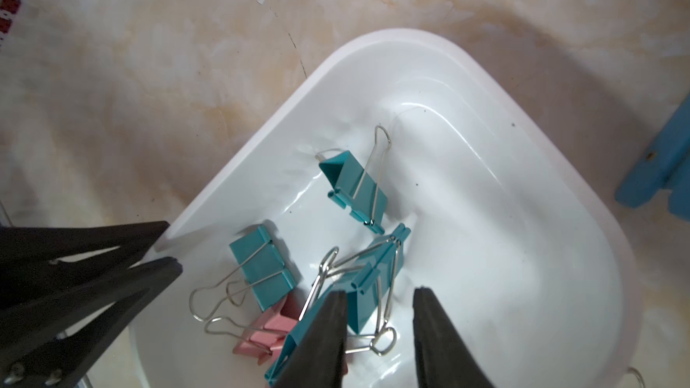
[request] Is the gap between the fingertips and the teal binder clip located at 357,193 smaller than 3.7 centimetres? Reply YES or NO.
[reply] NO
